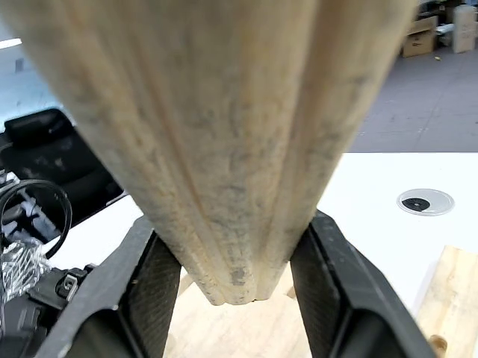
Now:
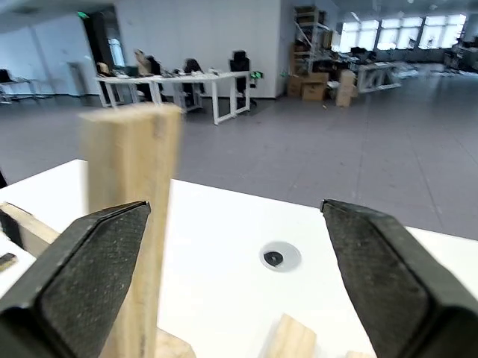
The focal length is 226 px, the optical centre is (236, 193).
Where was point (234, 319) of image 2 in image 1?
[382, 256]
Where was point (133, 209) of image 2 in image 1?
on the gripper
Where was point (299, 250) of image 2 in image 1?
[449, 194]
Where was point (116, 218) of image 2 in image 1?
on the gripper
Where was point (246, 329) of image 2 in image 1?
[399, 263]
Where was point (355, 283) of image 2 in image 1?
on the gripper
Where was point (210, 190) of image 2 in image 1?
hidden
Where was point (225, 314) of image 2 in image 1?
[371, 252]
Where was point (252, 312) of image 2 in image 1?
[403, 250]
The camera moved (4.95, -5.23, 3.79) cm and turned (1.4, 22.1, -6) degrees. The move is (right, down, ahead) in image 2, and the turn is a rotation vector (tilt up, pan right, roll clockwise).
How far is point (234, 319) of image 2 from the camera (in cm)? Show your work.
Same point in image 1: (382, 256)
Lens distortion: small
Without the rotation = (382, 256) rotated by (-1.4, -22.1, 6) degrees = (273, 261)
Shift in y = 261 - 319 = -58 px
Pixels from centre = 261 - 193 = 68 px
Depth = (focal length * move down - pixels from centre * move ahead) / shift = (226 * (-5.23) - 68 * 3.79) / (-58) = (-1181.98 - 257.72) / (-58) = -1439.7 / (-58) = 24.8 cm
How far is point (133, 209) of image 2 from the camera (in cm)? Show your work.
Same point in image 1: it moves with the camera, so can't triangulate
Depth by eye ~ 8.7 cm
